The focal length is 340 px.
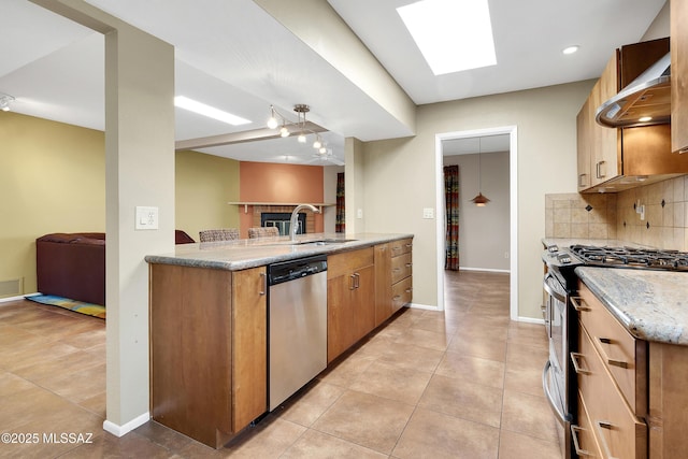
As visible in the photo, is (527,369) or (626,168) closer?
(626,168)

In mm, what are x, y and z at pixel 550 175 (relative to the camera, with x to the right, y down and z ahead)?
(2062, -535, 3342)

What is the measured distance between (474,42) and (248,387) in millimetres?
2758

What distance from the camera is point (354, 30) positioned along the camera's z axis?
7.78 ft

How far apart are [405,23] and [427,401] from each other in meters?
2.42

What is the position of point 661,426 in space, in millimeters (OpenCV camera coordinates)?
(603, 373, 637)

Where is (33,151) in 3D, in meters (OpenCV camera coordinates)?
(-4.13, -1.05, 4.47)

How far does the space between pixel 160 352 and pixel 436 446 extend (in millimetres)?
1446

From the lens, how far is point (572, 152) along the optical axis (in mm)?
3250

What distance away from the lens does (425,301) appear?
3.95 meters

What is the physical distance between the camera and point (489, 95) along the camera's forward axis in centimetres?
356

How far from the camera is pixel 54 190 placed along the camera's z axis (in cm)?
468

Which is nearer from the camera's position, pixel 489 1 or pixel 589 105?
pixel 489 1

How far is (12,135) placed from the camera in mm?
4285

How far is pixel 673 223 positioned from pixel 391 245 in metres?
2.06

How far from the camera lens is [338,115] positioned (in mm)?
3205

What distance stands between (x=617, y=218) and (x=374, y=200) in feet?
7.96

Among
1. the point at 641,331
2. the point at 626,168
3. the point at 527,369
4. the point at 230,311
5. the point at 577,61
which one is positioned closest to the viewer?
the point at 641,331

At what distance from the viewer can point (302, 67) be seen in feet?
7.12

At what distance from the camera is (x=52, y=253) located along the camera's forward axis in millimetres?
4332

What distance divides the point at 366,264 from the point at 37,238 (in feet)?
15.3

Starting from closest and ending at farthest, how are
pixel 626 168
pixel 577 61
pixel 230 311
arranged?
pixel 230 311 → pixel 626 168 → pixel 577 61

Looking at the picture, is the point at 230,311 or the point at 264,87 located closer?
the point at 230,311
